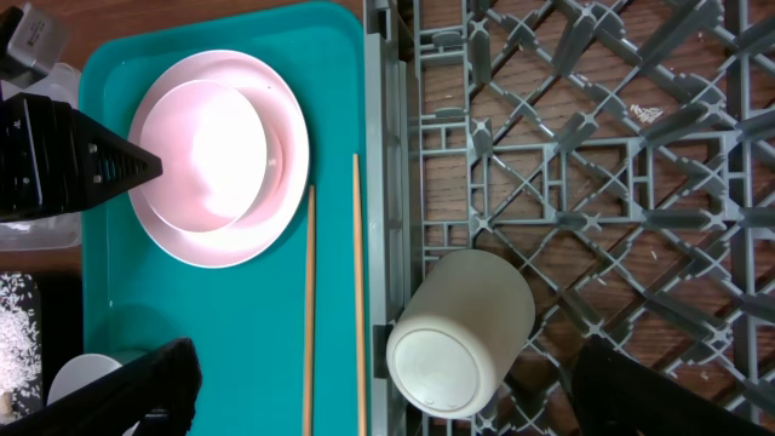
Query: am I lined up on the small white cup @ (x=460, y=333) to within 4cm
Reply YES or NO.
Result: NO.
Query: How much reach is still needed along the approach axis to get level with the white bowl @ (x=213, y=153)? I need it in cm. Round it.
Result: 27cm.
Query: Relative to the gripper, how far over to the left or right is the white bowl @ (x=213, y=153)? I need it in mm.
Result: 154mm to the left.
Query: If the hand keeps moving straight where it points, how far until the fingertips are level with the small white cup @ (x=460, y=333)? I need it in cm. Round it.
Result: 7cm.
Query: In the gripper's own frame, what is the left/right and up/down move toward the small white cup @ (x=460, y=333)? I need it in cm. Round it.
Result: 4cm to the right; 5cm down.
